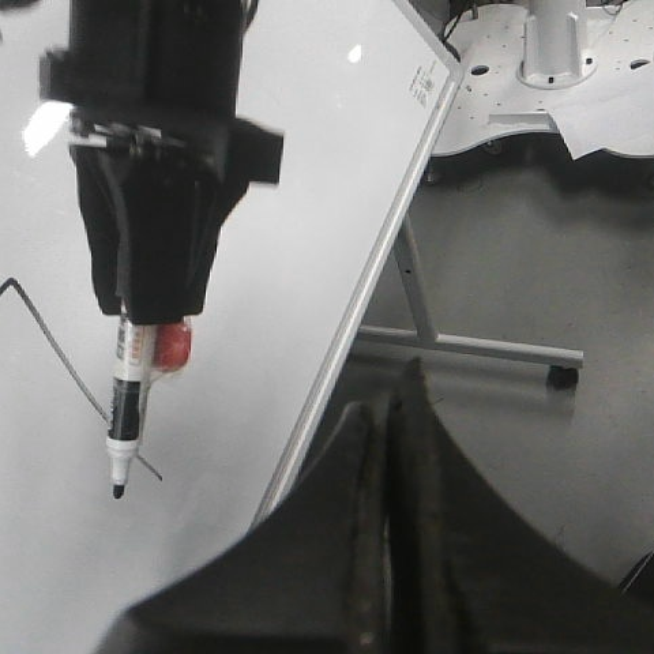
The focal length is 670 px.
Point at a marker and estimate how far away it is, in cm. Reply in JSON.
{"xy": [135, 348], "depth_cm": 26.0}
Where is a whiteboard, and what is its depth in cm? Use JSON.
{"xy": [56, 555], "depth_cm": 36.0}
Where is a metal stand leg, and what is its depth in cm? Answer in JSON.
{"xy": [564, 361], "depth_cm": 125.3}
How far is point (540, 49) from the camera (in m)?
1.89
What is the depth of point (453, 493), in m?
0.09
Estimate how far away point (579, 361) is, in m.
1.24
